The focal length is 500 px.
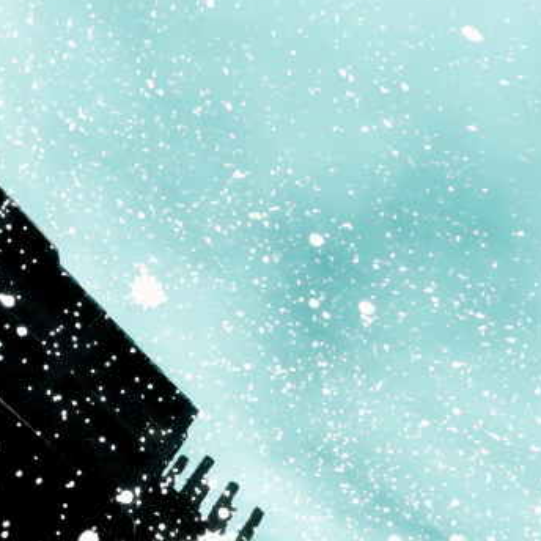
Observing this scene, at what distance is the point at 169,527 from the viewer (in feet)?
144

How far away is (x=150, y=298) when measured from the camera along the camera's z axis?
226 centimetres

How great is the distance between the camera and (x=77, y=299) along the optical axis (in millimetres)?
28354

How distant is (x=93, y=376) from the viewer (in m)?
27.7

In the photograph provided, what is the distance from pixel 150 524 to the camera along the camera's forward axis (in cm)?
4261

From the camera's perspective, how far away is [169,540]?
4343 cm

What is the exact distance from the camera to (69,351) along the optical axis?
2686cm

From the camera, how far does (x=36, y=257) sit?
27488 mm

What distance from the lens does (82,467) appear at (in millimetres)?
25476
